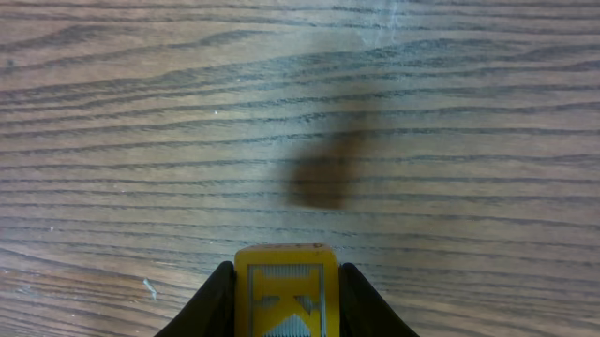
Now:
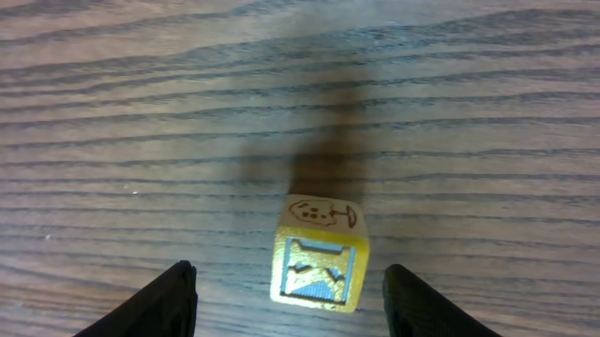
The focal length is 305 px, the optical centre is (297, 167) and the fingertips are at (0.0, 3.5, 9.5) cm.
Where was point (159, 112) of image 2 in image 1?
[141, 124]
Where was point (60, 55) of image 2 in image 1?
[63, 78]
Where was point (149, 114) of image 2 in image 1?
[133, 126]
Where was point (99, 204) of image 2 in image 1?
[94, 201]
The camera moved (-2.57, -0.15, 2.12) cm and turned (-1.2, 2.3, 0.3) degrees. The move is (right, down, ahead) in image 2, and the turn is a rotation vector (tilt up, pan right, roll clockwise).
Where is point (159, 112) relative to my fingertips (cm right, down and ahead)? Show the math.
In image 1: (141, 124)
Lens distortion: small
With the camera's turn undone = (141, 124) rotated by (1.2, -2.3, -0.3) degrees = (124, 117)
Parallax in x = 124 − 159 = -35 px
Pixels from centre = 124 − 297 = -173 px
Depth = (focal length × move right − pixels from centre × move ahead) ÷ parallax = (305 × (-2.57) − (-173) × 2.12) ÷ (-35) = (-783.85 − (-366.76)) ÷ (-35) = -417.09 ÷ (-35) = 11.9 cm
Right of the camera = (x − centre x) × depth ÷ focal length = (159 − 297) × 11.9 ÷ 305 = -5.4 cm
Down from the camera = (y − centre y) × depth ÷ focal length = (112 − 167) × 11.9 ÷ 305 = -2.1 cm
Offset = (right, down, depth) − fingertips = (-5.4, -2.1, 11.9) − (0.0, 3.5, 9.5) = (-5.4, -5.6, 2.4) cm
Between the fingers? no
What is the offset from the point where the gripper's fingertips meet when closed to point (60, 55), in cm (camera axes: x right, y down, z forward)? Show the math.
In image 1: (63, 78)
Lens distortion: small
With the camera's turn undone = (63, 78) rotated by (1.2, -2.3, -0.3) degrees = (41, 69)
Parallax in x = 41 − 60 = -19 px
Pixels from centre = 41 − 297 = -256 px
Depth = (focal length × move right − pixels from centre × move ahead) ÷ parallax = (305 × (-2.57) − (-256) × 2.12) ÷ (-19) = (-783.85 − (-542.72)) ÷ (-19) = -241.13 ÷ (-19) = 12.7 cm
Right of the camera = (x − centre x) × depth ÷ focal length = (60 − 297) × 12.7 ÷ 305 = -9.9 cm
Down from the camera = (y − centre y) × depth ÷ focal length = (55 − 167) × 12.7 ÷ 305 = -4.7 cm
Offset = (right, down, depth) − fingertips = (-9.9, -4.7, 12.7) − (0.0, 3.5, 9.5) = (-9.9, -8.2, 3.2) cm
Between the fingers? no
